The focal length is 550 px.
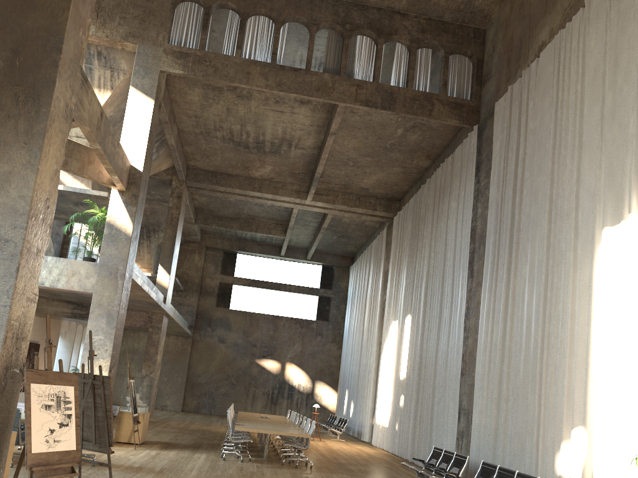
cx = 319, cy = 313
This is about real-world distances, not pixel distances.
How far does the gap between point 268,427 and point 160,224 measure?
1520 cm

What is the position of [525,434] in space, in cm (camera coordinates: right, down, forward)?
(356, 209, 945)

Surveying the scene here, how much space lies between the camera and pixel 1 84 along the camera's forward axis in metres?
5.64

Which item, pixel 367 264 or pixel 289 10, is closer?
pixel 289 10

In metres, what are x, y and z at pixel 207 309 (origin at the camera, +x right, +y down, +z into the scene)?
(-5.93, -0.18, 29.04)

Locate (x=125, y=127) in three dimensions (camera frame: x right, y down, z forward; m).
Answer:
(-4.49, -4.30, 12.72)

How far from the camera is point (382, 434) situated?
18.5 metres

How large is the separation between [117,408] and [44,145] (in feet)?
52.9

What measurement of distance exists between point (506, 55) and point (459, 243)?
14.6 feet

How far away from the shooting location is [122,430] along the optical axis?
12.7 meters

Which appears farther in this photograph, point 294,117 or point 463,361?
point 294,117

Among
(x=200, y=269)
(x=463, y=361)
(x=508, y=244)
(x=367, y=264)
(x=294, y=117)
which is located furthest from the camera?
(x=200, y=269)

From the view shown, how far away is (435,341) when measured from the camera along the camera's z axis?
14.6 meters

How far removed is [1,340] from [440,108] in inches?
468

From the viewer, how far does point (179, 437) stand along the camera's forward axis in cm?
1531

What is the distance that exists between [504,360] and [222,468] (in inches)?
231

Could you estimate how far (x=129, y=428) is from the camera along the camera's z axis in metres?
12.7

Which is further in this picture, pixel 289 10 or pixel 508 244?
pixel 289 10

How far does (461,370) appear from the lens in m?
13.0

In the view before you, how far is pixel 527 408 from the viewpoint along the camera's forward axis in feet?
31.2

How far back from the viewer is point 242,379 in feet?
94.5

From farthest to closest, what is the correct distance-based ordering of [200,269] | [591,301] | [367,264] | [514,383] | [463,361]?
1. [200,269]
2. [367,264]
3. [463,361]
4. [514,383]
5. [591,301]

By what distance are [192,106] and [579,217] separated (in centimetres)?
1134
